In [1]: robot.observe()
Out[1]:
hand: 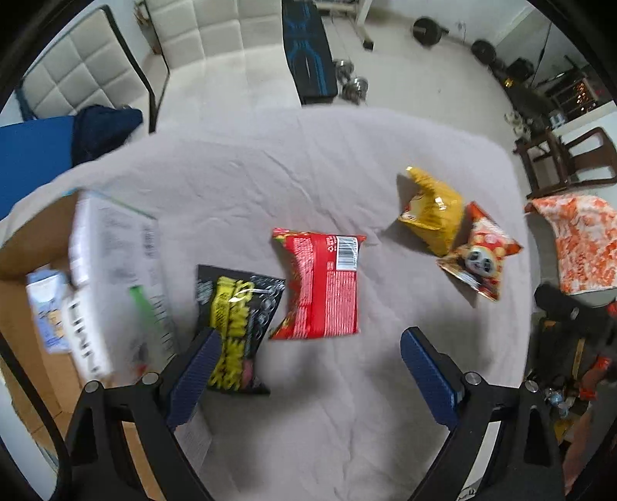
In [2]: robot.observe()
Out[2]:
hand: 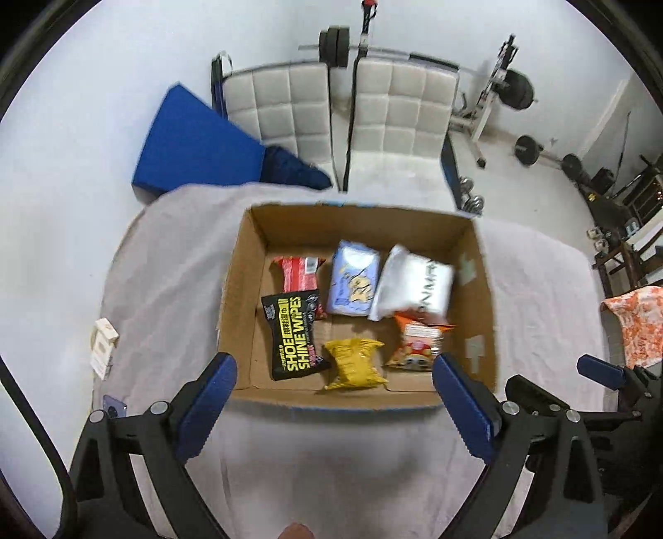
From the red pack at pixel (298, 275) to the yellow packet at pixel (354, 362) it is 0.147 meters.
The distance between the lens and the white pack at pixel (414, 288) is 0.329 meters.
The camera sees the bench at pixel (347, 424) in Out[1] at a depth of 0.209 meters.
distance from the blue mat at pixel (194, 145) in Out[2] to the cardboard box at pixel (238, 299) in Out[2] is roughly 0.482 meters
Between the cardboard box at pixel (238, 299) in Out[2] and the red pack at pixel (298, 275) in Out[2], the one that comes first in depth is the cardboard box.
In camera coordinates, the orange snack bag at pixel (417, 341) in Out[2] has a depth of 0.310 meters.
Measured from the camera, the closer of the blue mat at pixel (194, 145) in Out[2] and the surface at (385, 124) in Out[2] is the blue mat at pixel (194, 145) in Out[2].
